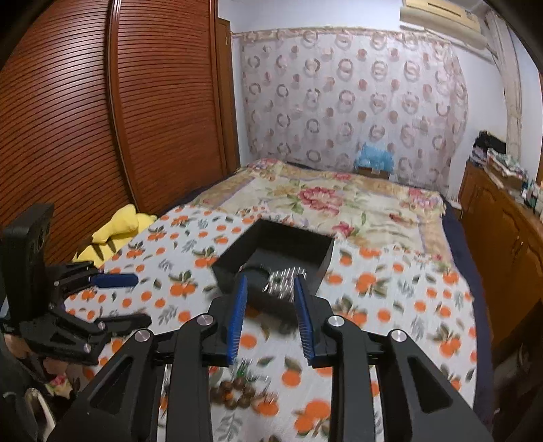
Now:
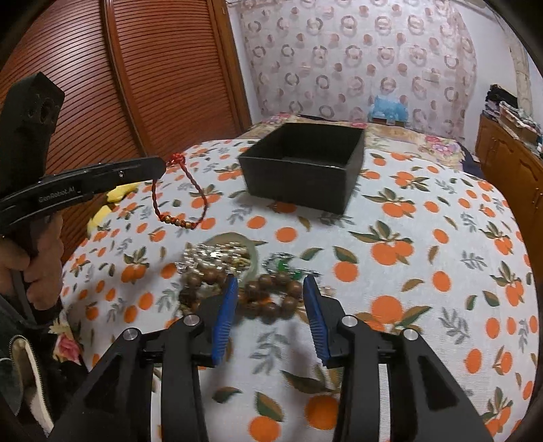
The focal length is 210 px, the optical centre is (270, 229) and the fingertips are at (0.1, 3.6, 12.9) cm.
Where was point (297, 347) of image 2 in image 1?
[248, 428]
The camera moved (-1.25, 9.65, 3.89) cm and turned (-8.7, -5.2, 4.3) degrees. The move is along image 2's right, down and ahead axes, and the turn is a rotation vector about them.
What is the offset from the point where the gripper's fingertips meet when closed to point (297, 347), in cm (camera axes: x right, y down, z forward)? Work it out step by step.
In image 1: (248, 428)
Lens distortion: too large to triangulate
Estimated depth ≈ 13.2 cm
Right of the camera ≈ 1.9 cm
Down from the camera ≈ 8.4 cm
From the fingertips = (right, down, depth) - fingertips = (1.9, 8.4, 13.2) - (0.1, 3.6, 12.9) = (1.8, 4.8, 0.3) cm
If I closed now, would that point be between the fingertips? no
